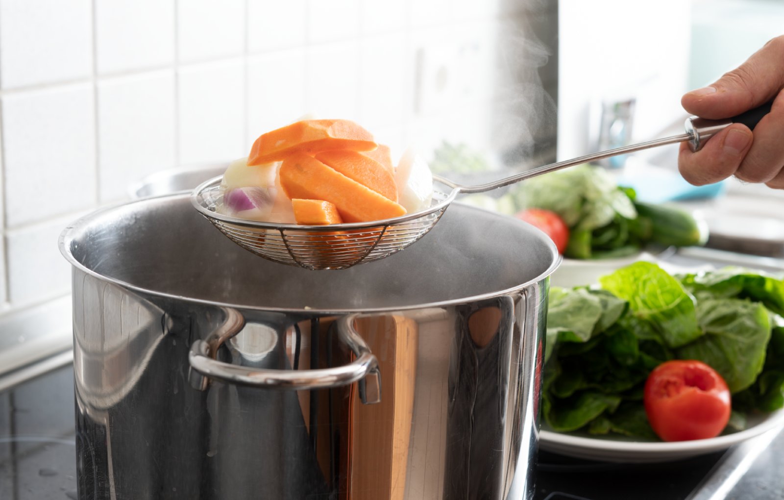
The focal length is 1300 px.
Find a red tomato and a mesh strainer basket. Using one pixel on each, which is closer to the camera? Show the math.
Red tomato: pixel (686, 400), depth: about 79.4 cm
Mesh strainer basket: pixel (320, 237), depth: about 68.2 cm
Depths: 68.2 < 79.4
Answer: mesh strainer basket
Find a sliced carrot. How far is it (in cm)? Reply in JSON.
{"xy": [309, 140], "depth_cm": 67.7}
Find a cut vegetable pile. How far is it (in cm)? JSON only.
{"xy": [323, 178], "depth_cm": 67.7}
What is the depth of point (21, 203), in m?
0.844
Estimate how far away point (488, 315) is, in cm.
59.3
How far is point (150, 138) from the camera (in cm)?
92.6
